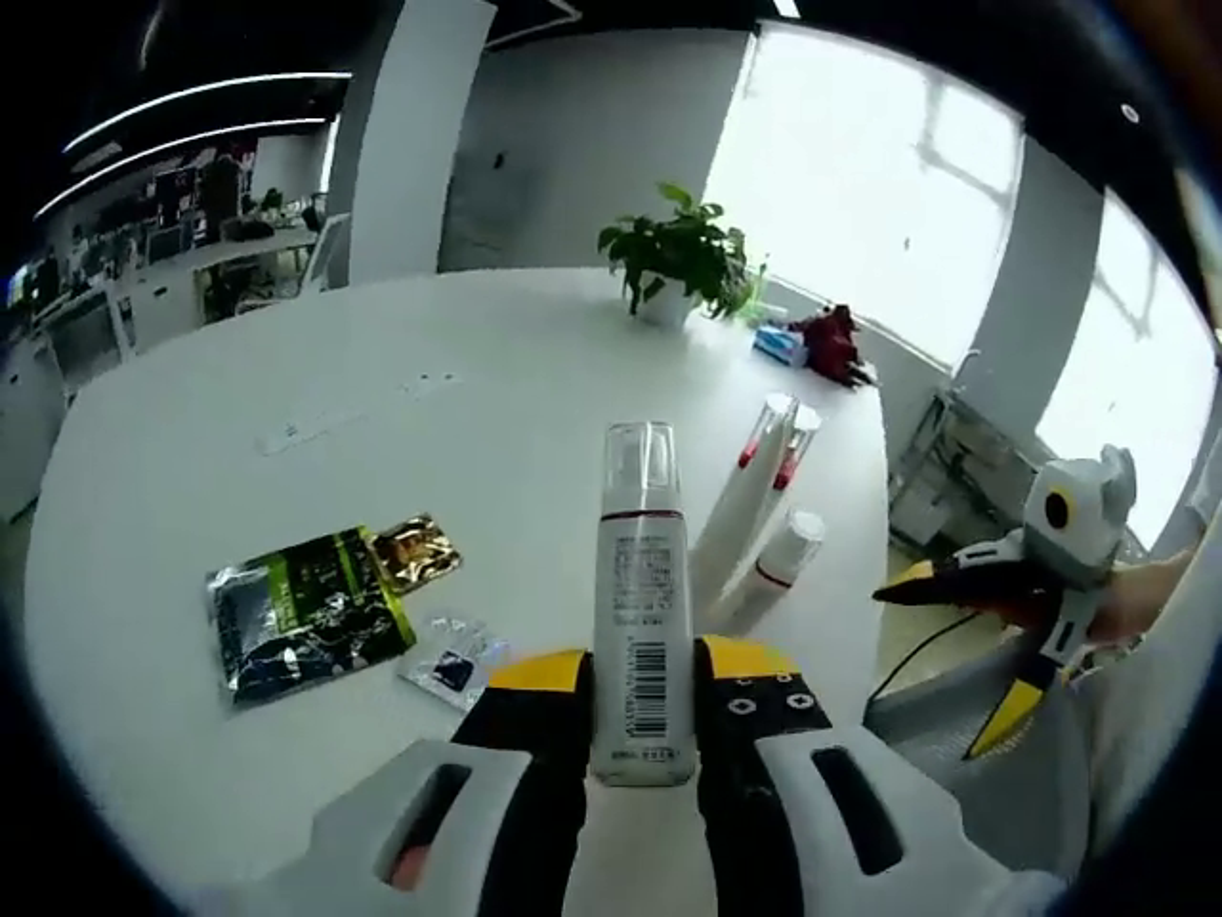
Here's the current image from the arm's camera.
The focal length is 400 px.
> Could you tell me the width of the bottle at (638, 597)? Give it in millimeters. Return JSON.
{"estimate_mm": 28}
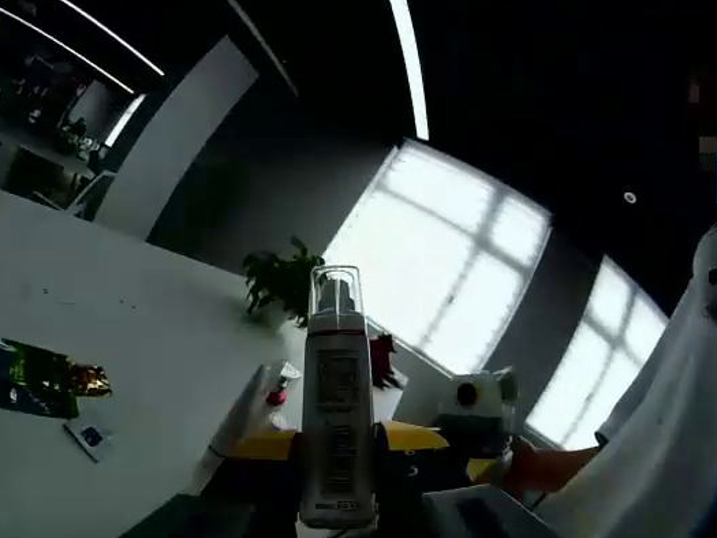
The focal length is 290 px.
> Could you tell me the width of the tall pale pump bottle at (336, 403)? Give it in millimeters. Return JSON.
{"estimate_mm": 27}
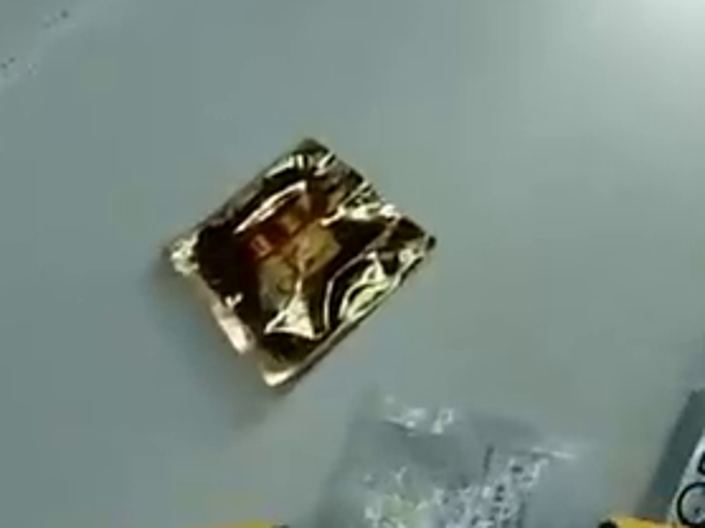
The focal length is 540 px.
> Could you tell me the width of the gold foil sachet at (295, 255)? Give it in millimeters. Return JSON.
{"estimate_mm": 65}
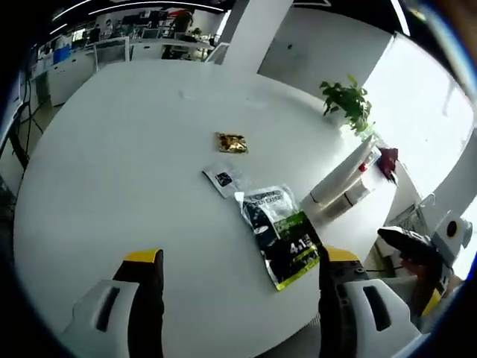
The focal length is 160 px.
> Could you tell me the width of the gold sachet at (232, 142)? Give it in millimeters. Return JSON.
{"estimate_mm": 63}
